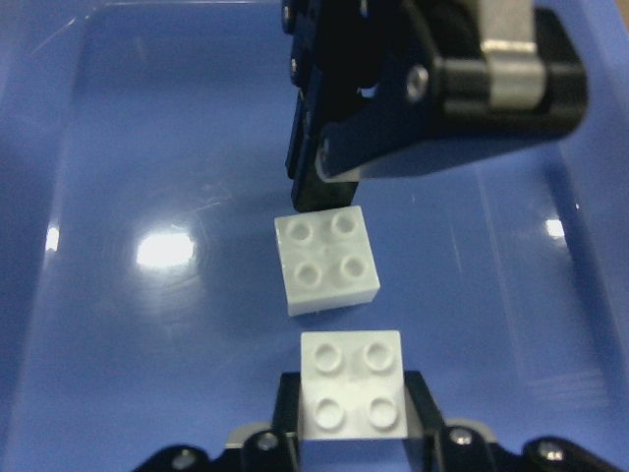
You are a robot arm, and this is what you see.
Operator: Find the distance between the loose white block and the camera. Measure in inches. Digits only.
Robot: 6.1
Operator: distance from camera to the spot at pixel 603,77? Measure in inches. Digits only.
Robot: 7.3
Operator: What's the distance to the spot at pixel 164,354 from the camera position? Measure in inches. Digits only.
Robot: 6.4
Operator: Give a pixel on the held white block, and its distance along the optical axis in inches.
Robot: 353,395, 5.4 inches
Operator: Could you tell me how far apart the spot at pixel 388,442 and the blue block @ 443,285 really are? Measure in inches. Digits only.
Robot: Blue block not found
